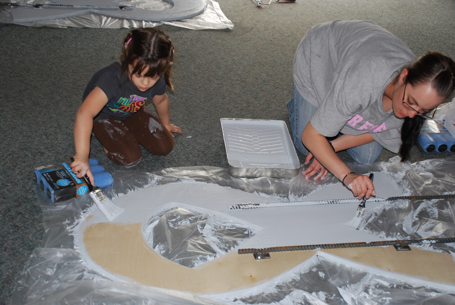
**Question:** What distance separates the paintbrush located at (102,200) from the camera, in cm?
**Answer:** 165

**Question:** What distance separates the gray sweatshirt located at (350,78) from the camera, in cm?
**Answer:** 162

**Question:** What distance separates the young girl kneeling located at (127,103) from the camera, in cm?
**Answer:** 184

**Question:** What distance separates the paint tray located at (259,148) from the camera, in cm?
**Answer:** 207

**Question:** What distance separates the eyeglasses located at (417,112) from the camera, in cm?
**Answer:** 152

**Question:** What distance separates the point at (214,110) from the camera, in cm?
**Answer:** 238

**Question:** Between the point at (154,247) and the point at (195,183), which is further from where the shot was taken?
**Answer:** point at (195,183)

